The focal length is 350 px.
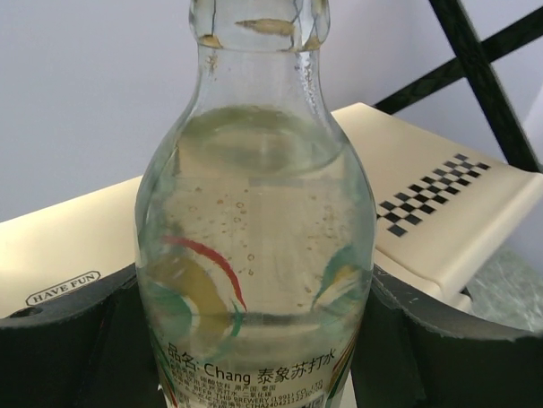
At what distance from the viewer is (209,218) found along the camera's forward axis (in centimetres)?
7.4

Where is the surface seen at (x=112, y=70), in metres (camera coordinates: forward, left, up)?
(0.418, 0.189, 0.159)

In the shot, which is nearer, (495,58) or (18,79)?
(495,58)

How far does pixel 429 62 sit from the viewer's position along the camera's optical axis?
0.519 meters

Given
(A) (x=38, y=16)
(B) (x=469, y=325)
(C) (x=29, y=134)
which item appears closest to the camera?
(B) (x=469, y=325)

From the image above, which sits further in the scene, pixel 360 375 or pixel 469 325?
pixel 360 375

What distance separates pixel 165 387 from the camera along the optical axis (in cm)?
9.9

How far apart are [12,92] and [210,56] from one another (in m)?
0.446

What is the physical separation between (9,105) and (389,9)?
485 mm

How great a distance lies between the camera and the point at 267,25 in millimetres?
71

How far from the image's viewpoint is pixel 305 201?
7.6cm

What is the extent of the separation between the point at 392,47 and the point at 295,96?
48.1 centimetres

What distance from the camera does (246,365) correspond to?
0.077 metres

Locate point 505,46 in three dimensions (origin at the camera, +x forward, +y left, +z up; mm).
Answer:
(364, -245, 165)

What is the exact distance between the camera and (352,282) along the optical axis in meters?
0.084

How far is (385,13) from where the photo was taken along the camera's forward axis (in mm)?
459

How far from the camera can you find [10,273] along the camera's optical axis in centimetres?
22.2

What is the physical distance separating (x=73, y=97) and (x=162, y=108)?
10.4 centimetres

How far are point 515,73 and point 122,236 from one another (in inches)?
24.12

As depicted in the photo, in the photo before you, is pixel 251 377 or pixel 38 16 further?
pixel 38 16

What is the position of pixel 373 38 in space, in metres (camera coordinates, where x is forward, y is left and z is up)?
(0.475, -0.138, 0.225)

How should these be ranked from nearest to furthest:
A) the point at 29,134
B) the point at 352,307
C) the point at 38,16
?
the point at 352,307
the point at 38,16
the point at 29,134

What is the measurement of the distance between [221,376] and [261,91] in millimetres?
65
